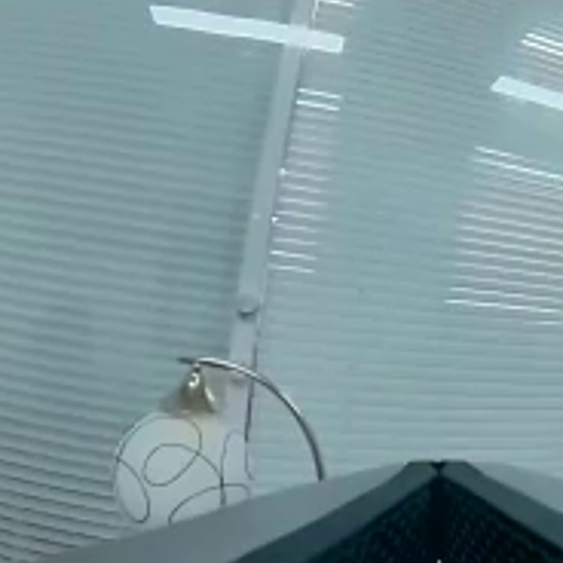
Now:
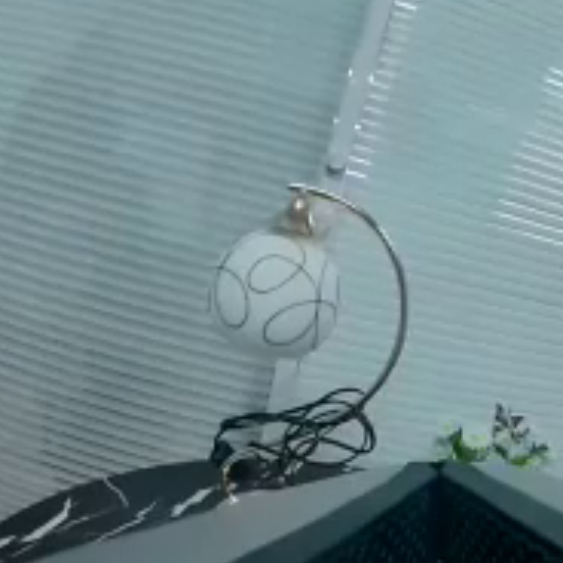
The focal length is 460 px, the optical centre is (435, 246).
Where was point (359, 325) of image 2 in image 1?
[298, 470]
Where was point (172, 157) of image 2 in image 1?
[80, 317]
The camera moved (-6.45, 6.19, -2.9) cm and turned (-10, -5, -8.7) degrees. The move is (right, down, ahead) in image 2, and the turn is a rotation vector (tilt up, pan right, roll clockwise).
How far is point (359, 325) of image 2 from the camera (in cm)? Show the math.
In image 1: (298, 470)
Lens distortion: too large to triangulate
Estimated depth ≈ 73.2 cm
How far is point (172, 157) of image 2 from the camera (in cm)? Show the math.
In image 1: (80, 317)
Lens distortion: too large to triangulate
Estimated depth ≈ 65.4 cm
